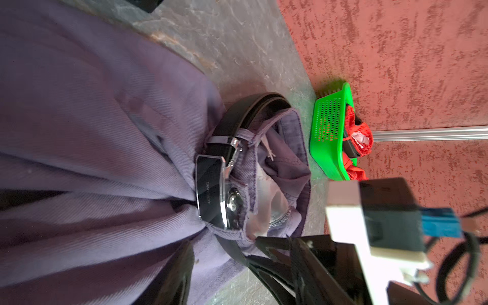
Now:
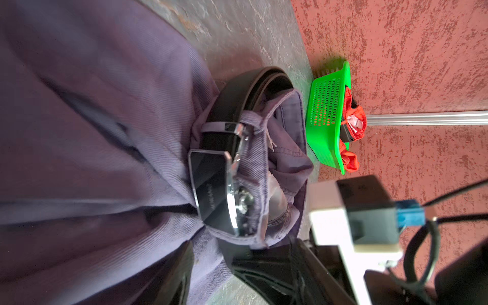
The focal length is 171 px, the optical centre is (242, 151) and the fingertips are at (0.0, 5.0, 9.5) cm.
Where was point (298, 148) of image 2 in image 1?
[296, 158]
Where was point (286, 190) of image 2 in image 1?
[287, 195]
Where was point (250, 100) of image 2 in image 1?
[247, 120]
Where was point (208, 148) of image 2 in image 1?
[210, 154]
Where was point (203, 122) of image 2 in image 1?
[210, 136]
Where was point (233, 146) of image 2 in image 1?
[228, 154]
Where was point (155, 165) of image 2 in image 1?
[178, 167]
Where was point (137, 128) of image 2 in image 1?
[169, 139]
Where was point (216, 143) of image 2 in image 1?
[216, 152]
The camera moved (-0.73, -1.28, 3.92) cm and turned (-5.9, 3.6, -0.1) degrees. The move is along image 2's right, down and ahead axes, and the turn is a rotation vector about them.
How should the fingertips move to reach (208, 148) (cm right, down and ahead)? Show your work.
Same point in image 1: (210, 154)
Lens distortion: small
Without the rotation = (210, 154) rotated by (5.9, -3.6, 0.1) degrees = (199, 136)
Parallax in y = 136 − 148 = -12 px
Pixels from centre = 136 − 151 = -15 px
Depth = (focal length × move down − pixels from centre × move ahead) / parallax = (171 × (-1.28) − (-15) × 3.92) / (-12) = (-218.88 − (-58.8)) / (-12) = -160.08 / (-12) = 13.3 cm
Right of the camera = (x − centre x) × depth / focal length = (208 − 242) × 13.3 / 171 = -2.6 cm
Down from the camera = (y − centre y) × depth / focal length = (148 − 151) × 13.3 / 171 = -0.2 cm
From the fingertips = (right, down, depth) − fingertips = (-2.6, -0.2, 13.3) − (0.0, 5.0, 9.5) = (-2.6, -5.2, 3.8) cm
Is that point where the fingertips would close? no
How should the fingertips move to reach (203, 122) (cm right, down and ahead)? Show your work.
Same point in image 1: (210, 136)
Lens distortion: small
Without the rotation = (210, 136) rotated by (5.9, -3.6, 0.1) degrees = (198, 118)
Parallax in x = 198 − 203 = -5 px, too small to triangulate
Depth ≈ 14.5 cm
Right of the camera ≈ -3.3 cm
Down from the camera ≈ -2.3 cm
From the fingertips = (right, down, depth) − fingertips = (-3.3, -2.3, 14.5) − (0.0, 5.0, 9.5) = (-3.3, -7.3, 5.0) cm
Is that point where the fingertips would close? no
